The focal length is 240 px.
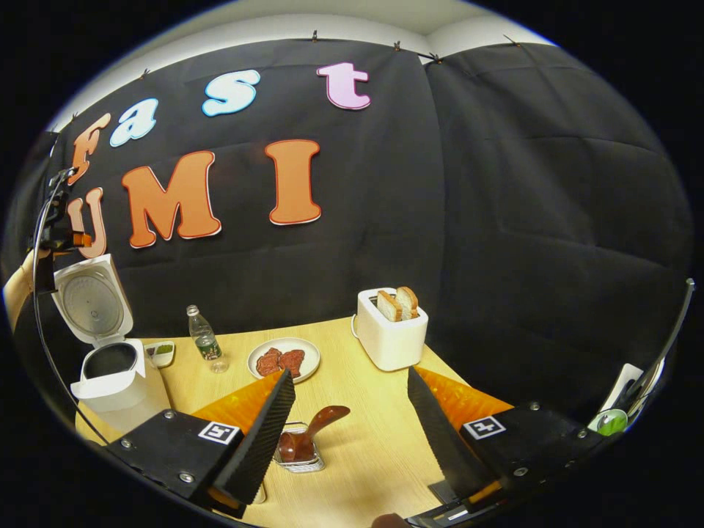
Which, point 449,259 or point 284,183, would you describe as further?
point 449,259

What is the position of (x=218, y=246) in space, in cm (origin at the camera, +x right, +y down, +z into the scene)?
(-42.4, -6.7, 66.6)

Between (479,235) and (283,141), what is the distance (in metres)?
0.726

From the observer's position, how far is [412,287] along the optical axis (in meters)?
0.921

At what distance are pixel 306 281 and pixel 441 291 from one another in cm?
54.0

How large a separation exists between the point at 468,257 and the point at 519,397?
631 mm

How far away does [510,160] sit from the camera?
0.540 m

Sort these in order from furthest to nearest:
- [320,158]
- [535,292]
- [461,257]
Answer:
[461,257]
[320,158]
[535,292]

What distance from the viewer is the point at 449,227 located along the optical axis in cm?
82.9

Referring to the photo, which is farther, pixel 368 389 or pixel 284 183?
pixel 284 183

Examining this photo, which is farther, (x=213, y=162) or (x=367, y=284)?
(x=367, y=284)

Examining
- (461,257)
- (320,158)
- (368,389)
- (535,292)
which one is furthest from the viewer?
(461,257)

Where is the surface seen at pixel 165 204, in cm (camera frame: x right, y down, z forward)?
(-59.2, -22.2, 55.2)

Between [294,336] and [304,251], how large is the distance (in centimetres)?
32.0

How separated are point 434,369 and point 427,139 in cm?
87.1

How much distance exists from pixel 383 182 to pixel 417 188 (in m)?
0.138

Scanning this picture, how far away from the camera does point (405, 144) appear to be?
0.728m

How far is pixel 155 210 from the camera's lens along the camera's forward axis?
0.543 metres

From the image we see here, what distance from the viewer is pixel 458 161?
0.718 metres

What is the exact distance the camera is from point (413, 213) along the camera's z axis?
0.821 meters

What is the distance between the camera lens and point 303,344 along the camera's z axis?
65.6 centimetres

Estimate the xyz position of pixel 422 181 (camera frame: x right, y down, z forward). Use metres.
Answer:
(0.258, -0.343, 0.790)

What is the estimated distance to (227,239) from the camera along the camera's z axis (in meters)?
0.670
